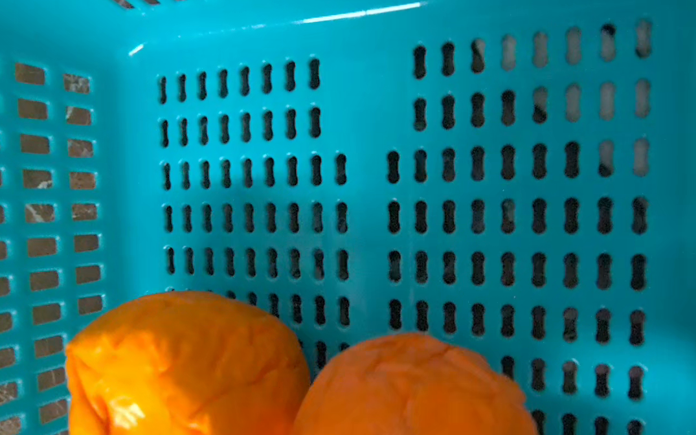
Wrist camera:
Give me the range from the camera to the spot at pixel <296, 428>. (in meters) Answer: 0.100 meters
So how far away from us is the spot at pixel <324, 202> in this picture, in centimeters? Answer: 14.8 centimeters
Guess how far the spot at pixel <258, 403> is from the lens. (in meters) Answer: 0.116 meters
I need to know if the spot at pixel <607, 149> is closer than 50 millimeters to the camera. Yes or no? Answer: no
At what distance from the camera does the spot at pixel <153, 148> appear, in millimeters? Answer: 173 millimeters
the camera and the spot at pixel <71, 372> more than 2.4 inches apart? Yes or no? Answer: yes
